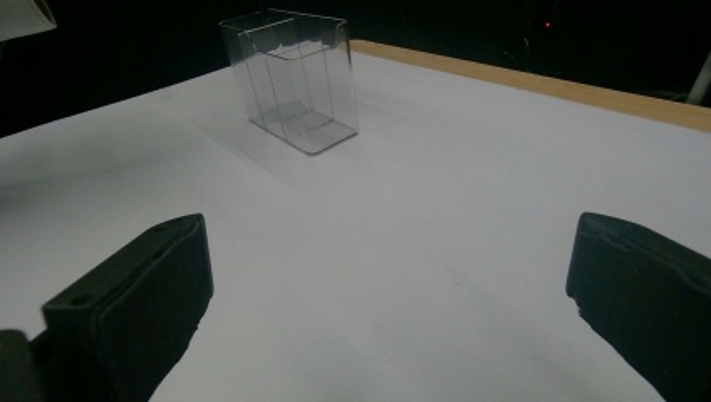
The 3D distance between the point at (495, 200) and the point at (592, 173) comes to 0.080 metres.
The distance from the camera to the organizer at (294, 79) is 0.286 metres.
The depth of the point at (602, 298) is 0.074 metres.
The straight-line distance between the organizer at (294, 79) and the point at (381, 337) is 0.203 metres.
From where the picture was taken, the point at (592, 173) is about 0.268 metres away.
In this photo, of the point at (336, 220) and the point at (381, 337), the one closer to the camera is the point at (381, 337).
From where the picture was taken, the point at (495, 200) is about 0.257 metres away.
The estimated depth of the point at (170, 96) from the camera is 0.488 metres.
